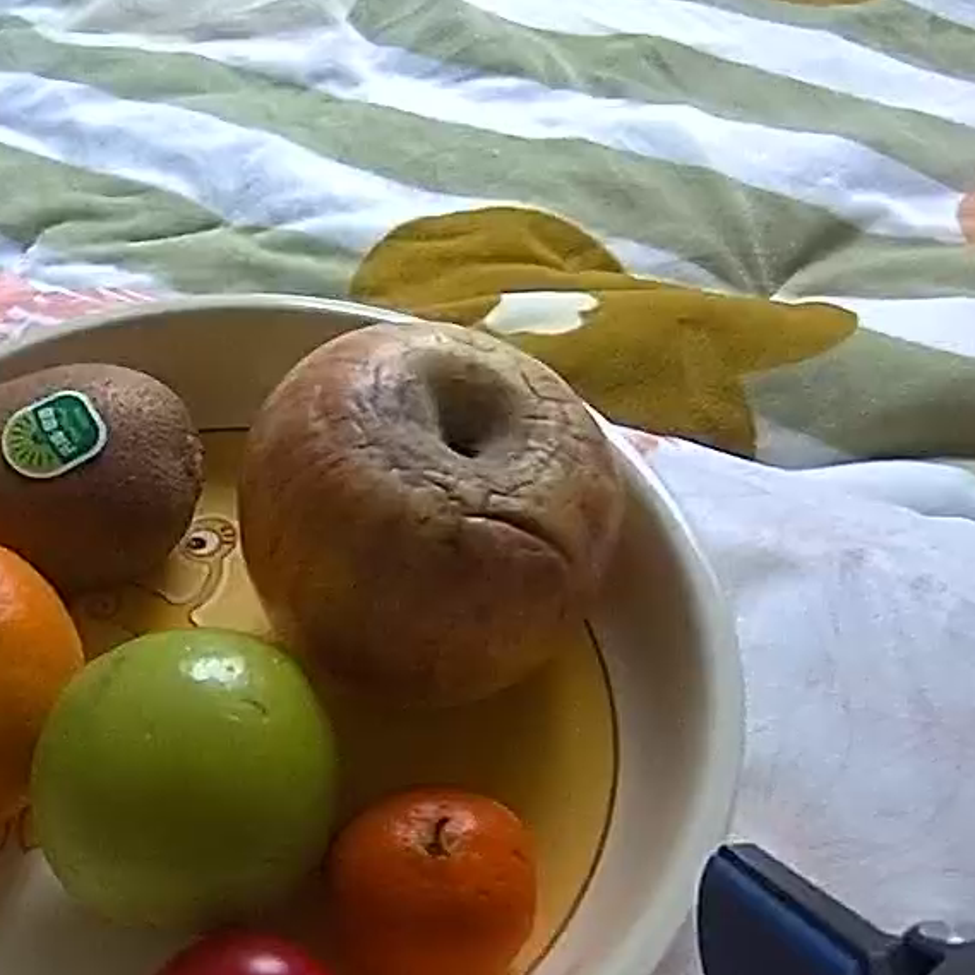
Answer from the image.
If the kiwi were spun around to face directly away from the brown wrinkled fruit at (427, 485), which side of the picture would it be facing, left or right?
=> left
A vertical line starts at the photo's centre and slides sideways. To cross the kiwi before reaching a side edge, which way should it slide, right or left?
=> left
